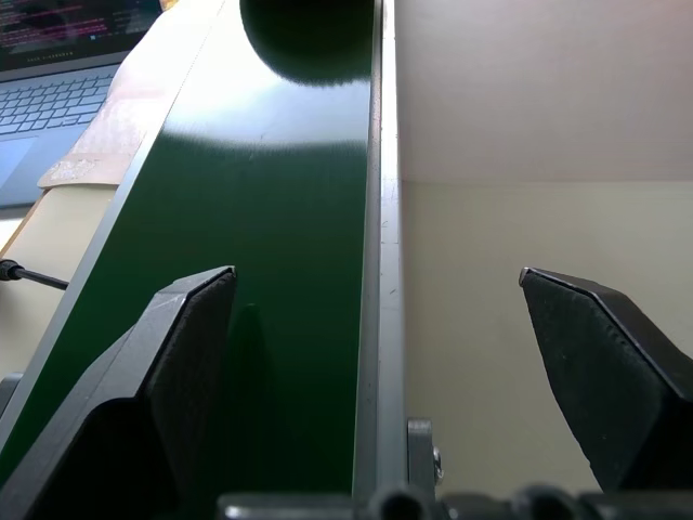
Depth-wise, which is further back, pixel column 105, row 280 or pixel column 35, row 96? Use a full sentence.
In terms of distance to the camera, between pixel column 105, row 280 and pixel column 35, row 96 the larger belongs to pixel column 35, row 96.
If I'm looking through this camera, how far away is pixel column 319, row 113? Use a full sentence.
Seen from the camera, pixel column 319, row 113 lies at a depth of 0.148 metres.
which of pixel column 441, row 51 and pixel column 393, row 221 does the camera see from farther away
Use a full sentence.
Given pixel column 441, row 51 and pixel column 393, row 221, the farther one from the lens is pixel column 441, row 51.
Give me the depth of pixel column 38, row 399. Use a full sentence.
The photo places pixel column 38, row 399 at a depth of 0.099 metres.
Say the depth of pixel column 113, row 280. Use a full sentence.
In this image, the depth of pixel column 113, row 280 is roughly 0.116 metres.
